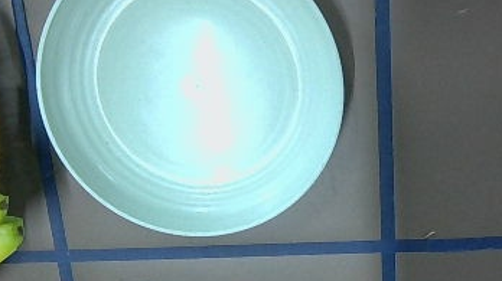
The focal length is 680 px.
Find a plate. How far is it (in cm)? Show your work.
Location: (192, 95)
Edge pixels: (36, 84), (342, 84)
Size in the image = 342 − 36 = 306 px
True size ≈ 19.6 cm
Distance from the camera = focal length × true size / size in the image = 680 × 19.6 / 306 = 43.6 cm
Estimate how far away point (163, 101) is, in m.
0.450
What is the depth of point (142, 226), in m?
0.486
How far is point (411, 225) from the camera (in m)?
0.474
